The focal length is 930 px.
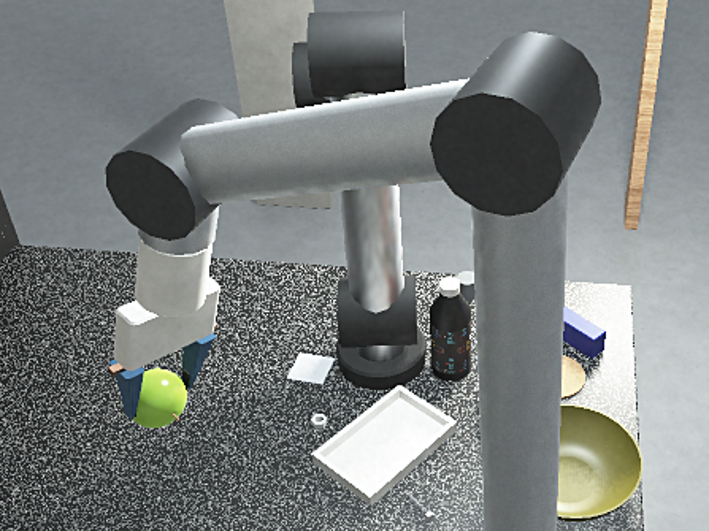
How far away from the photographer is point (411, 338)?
136.7 centimetres

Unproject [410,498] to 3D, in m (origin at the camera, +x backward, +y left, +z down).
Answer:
(-1.240, -0.074, 0.308)

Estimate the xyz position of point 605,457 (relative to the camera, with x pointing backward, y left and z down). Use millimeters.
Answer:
(-1259, -344, 265)

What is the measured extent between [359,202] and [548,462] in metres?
0.55

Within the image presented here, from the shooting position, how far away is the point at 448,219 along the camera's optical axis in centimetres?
282.5

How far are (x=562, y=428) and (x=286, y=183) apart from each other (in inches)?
28.67

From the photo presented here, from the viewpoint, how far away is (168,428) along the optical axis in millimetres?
1390

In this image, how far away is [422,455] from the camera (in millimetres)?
1292

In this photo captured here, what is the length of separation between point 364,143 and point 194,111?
229mm

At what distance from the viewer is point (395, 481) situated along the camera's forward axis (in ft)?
4.15

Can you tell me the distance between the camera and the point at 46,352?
5.061 ft

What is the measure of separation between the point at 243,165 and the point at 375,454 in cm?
67.7

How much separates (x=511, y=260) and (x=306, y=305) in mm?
966

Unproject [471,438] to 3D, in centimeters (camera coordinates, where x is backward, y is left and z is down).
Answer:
(-132.2, -16.7, 24.6)

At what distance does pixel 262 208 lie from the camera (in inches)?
115.86

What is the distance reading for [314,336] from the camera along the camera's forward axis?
4.987 feet

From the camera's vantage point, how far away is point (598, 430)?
1.28 m
